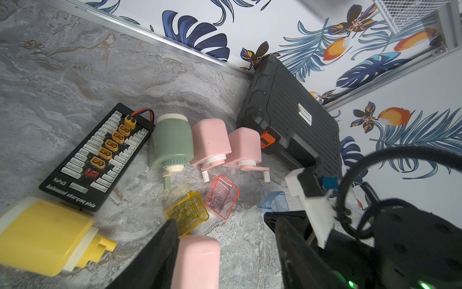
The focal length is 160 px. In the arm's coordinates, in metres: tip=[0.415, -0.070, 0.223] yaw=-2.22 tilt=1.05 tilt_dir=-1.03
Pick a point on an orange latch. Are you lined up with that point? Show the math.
Orange latch: at (267, 138)
Going straight down, the gripper lands at: (154, 225)
Error right in the image: about 0.207 m
Error up in the image: about 0.169 m
Image right, in the arm's axes = (cos(yaw), sin(yaw)) = (cos(-2.22), sin(-2.22)) = (-0.605, -0.797)
Image up, in the arm's axes = (-sin(yaw), cos(yaw)) = (0.797, -0.605)
Move = error right * image right + error up * image up = 0.207 * (-0.605, -0.797) + 0.169 * (0.797, -0.605) = (0.009, -0.267) m
Target = tip + move = (0.415, -0.070) + (0.009, -0.267) = (0.424, -0.337) m
Length of the move = sqrt(0.009^2 + (-0.267)^2) = 0.267 m
Lined up (within 0.02 m)? 0.267 >= 0.02, so no
